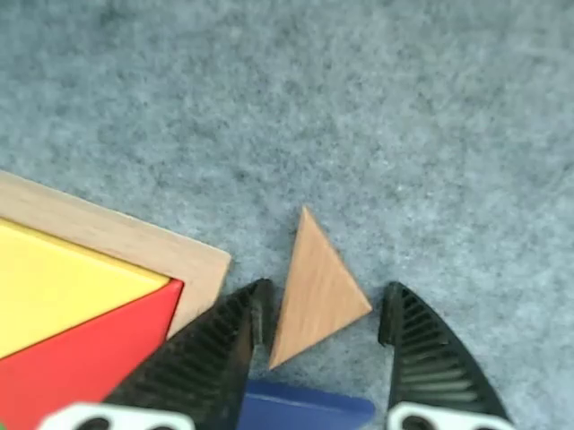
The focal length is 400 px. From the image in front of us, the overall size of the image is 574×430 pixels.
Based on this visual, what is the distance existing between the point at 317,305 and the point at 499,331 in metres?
0.06

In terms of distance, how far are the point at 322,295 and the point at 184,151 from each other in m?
0.06

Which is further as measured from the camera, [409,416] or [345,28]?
[345,28]

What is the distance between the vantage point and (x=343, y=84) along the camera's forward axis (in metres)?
0.11

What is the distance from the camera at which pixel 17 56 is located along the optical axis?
110 millimetres

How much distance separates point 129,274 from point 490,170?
103 millimetres

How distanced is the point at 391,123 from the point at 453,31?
28 mm

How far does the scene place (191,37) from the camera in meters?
0.11

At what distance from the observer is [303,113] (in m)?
0.11

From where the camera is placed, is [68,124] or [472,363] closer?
[472,363]

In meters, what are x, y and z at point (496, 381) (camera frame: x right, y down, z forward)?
(0.061, 0.051, 0.124)

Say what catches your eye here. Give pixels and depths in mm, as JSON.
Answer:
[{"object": "small plain wooden triangle", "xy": [319, 286], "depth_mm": 111}]

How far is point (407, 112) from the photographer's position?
0.362ft

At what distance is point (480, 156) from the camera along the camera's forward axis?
11.2 cm

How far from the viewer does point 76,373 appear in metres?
0.12

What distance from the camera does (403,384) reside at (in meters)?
0.08

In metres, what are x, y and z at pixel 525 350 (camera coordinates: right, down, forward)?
(0.068, 0.041, 0.122)
